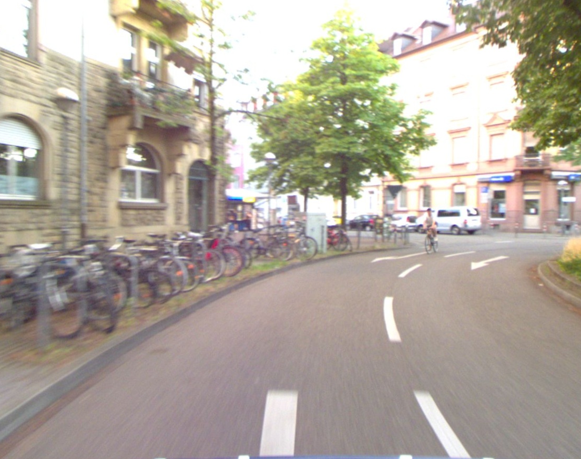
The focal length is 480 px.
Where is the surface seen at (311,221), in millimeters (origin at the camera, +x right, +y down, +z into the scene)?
(611, -304, 16857)

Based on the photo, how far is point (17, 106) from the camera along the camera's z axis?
35.0ft

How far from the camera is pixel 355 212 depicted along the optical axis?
1981 inches

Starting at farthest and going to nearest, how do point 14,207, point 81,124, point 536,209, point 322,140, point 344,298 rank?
1. point 536,209
2. point 322,140
3. point 81,124
4. point 14,207
5. point 344,298

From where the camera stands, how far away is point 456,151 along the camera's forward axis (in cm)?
4068

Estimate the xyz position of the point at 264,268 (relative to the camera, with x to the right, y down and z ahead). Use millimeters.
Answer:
(-772, 1032, 12818)

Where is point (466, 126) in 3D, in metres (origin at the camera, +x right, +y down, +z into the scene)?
(13.79, -8.26, 39.58)

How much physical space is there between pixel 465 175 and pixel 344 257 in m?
25.8

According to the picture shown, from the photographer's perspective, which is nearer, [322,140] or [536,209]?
[322,140]

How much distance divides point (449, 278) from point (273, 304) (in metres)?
5.41

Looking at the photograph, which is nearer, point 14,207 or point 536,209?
point 14,207

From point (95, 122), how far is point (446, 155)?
3348cm

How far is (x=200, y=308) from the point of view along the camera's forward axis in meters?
8.01

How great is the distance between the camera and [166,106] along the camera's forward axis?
604 inches

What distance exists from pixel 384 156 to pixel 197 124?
830 cm

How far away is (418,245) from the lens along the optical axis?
24.0 m

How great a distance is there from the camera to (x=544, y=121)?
15.6 meters

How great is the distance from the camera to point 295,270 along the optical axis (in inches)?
542

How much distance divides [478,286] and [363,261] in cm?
552

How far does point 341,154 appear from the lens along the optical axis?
18931 millimetres

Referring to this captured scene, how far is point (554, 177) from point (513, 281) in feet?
87.4

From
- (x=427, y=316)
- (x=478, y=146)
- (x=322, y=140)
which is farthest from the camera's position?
(x=478, y=146)

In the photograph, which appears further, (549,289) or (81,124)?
(81,124)
